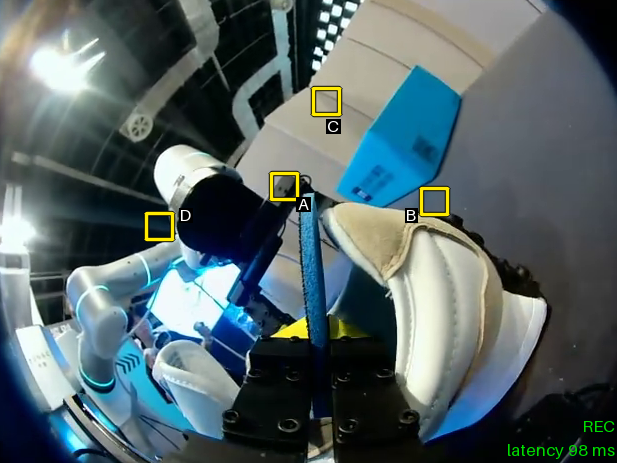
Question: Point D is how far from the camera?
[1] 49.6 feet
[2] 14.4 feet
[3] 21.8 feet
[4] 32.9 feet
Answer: 2

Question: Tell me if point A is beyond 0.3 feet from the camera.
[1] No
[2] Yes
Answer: 2

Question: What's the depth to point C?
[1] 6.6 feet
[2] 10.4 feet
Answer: 1

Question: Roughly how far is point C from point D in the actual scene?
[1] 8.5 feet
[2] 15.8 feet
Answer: 2

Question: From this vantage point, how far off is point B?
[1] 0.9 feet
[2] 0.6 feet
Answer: 1

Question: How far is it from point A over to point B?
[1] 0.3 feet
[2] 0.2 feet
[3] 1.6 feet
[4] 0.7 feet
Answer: 4

